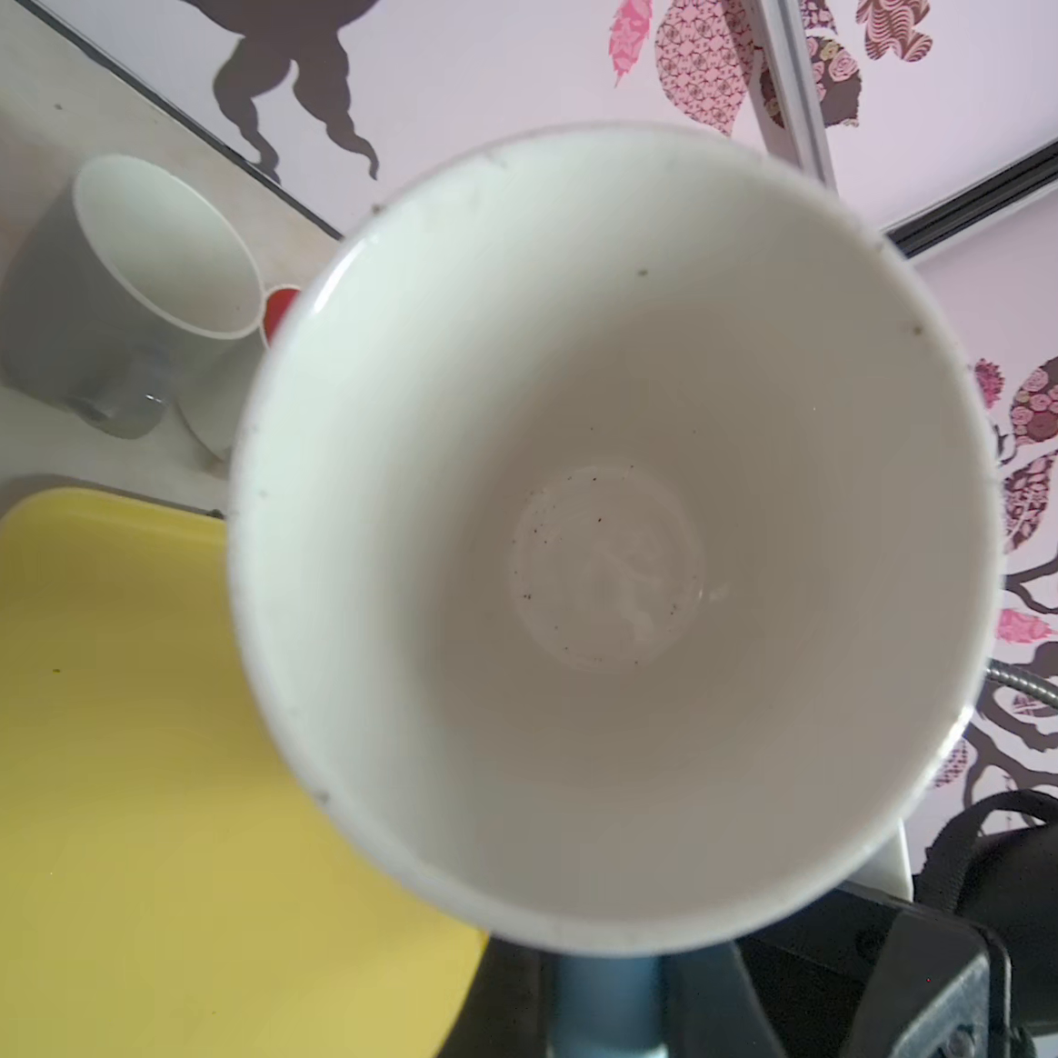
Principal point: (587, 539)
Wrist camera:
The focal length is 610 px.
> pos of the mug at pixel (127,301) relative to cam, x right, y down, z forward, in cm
(-19.2, -8.2, 24.6)
